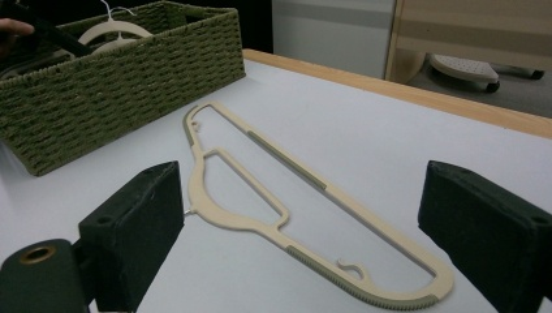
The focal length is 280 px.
i need the depth for the surface at (x=491, y=99)
In centimeters, please. Answer: 153.0 cm.
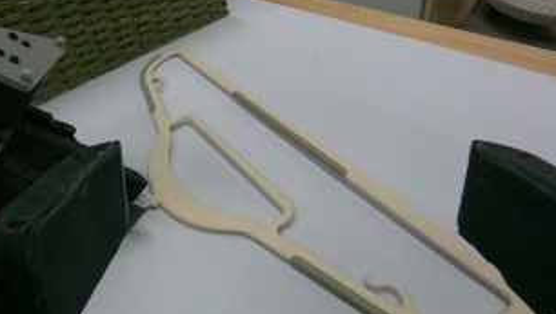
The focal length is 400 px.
i need the depth for the surface at (x=248, y=57)
In centimeters, please. Answer: 44.4 cm.
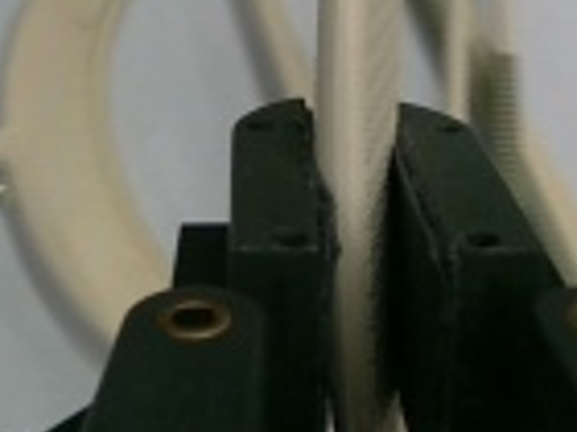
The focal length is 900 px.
i need the depth for the surface at (x=364, y=96)
In centimeters, please. Answer: 9.1 cm.
